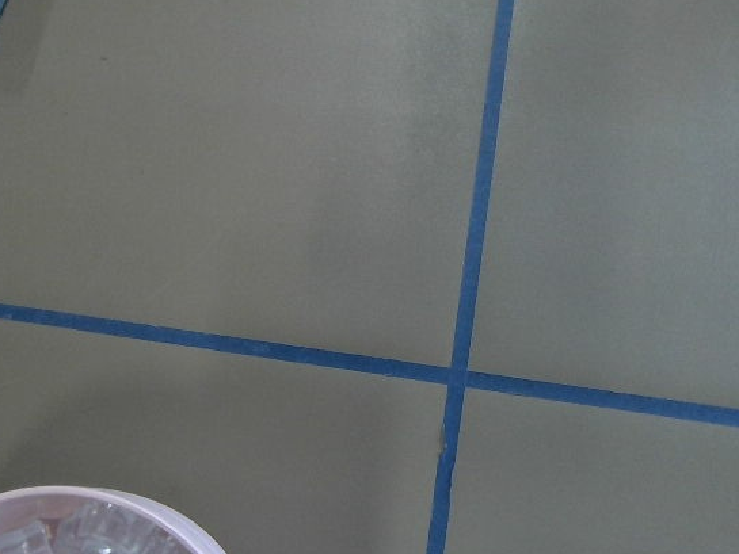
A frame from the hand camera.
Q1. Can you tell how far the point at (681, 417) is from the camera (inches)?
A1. Approximately 14.3 inches.

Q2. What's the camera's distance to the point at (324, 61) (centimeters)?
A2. Looks like 41.2 centimeters.

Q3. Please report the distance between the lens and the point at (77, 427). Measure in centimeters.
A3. Approximately 38.6 centimeters.

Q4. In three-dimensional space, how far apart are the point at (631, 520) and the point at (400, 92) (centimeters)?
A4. I'd say 29.1 centimeters.

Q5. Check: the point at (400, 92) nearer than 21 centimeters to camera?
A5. no

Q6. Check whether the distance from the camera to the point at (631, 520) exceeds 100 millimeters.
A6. yes

